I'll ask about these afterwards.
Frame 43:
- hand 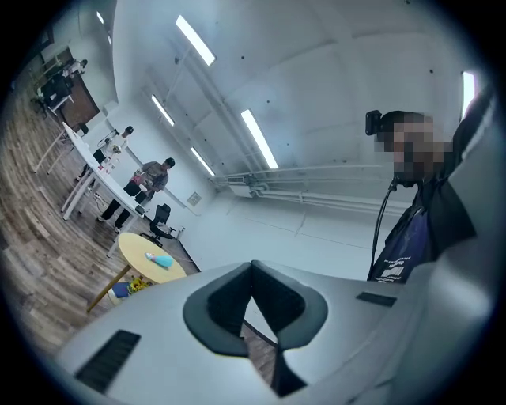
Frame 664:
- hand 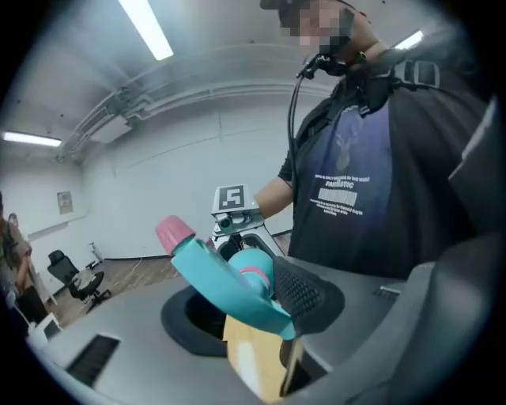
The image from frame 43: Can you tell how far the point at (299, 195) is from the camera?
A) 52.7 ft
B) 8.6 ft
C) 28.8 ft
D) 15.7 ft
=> B)
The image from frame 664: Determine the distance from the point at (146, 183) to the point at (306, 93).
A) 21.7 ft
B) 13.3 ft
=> B)
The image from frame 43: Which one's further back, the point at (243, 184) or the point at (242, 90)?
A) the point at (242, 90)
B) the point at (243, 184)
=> B)
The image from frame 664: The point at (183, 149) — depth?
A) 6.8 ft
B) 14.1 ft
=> A)
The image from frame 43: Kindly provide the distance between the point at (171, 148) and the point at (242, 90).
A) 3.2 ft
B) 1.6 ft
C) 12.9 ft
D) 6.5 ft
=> C)
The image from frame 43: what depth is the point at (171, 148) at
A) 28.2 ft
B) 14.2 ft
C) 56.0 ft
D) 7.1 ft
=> B)
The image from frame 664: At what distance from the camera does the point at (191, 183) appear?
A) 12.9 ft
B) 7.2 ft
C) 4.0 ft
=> B)
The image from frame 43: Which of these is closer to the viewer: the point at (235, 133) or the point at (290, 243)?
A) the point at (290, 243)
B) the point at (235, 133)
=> A)
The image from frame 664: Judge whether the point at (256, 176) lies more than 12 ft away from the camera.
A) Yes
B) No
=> B)
